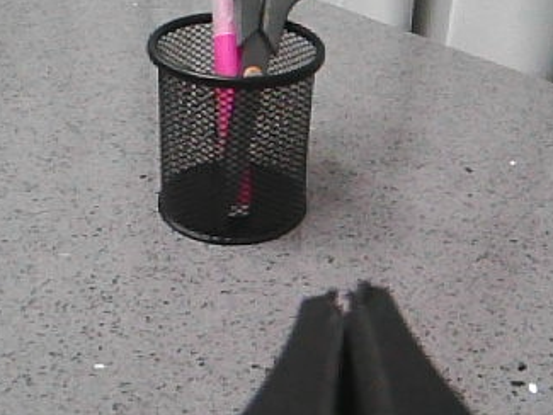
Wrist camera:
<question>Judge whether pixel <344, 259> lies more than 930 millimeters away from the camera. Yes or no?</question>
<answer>No.</answer>
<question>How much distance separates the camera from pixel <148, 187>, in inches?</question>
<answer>18.7 inches.</answer>
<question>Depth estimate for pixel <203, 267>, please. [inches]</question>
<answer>16.5 inches.</answer>
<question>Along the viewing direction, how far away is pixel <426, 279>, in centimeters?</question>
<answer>41.9 centimeters.</answer>
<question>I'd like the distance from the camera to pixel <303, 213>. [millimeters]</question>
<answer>458 millimeters.</answer>
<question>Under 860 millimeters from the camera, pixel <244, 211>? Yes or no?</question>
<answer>Yes.</answer>
